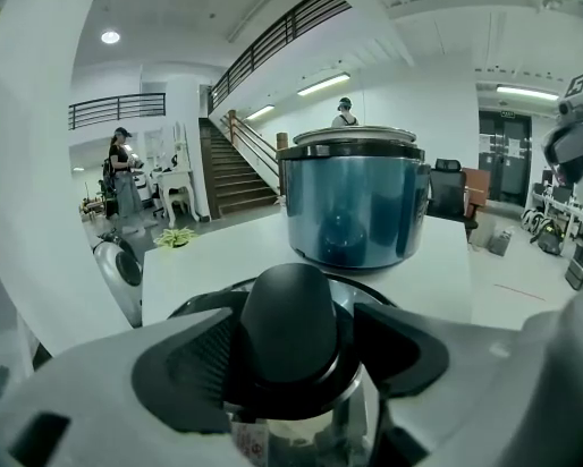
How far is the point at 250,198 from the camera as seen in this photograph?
295.6 cm

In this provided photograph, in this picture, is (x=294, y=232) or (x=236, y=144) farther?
(x=236, y=144)

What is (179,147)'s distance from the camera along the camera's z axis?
2091 millimetres

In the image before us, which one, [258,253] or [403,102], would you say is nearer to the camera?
[258,253]

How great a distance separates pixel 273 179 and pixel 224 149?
1.605 m

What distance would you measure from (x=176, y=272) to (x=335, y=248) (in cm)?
29.1

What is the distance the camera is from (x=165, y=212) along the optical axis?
266.1 cm

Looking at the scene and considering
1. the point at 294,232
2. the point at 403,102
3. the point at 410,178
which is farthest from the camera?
the point at 403,102

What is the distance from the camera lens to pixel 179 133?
2.148m

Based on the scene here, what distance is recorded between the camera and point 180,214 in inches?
109.29

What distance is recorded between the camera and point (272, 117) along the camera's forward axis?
4.429 m

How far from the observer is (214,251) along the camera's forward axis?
14.42 inches

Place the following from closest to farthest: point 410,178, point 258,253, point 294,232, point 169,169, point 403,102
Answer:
1. point 410,178
2. point 294,232
3. point 258,253
4. point 403,102
5. point 169,169

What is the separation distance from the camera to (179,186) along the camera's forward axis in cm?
207.6

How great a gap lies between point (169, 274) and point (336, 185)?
0.329 metres

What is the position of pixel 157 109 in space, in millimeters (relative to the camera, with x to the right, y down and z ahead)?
(-4407, -4030, 3929)

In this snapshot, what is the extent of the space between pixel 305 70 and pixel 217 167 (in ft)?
8.680

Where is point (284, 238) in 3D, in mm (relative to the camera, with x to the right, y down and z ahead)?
(-18, 13, 420)

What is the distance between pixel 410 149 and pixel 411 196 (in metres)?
0.060

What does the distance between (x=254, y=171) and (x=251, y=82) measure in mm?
2127

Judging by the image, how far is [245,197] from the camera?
9.621ft

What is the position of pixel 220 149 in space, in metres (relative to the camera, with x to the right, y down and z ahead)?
(-1.752, -2.081, 3.767)
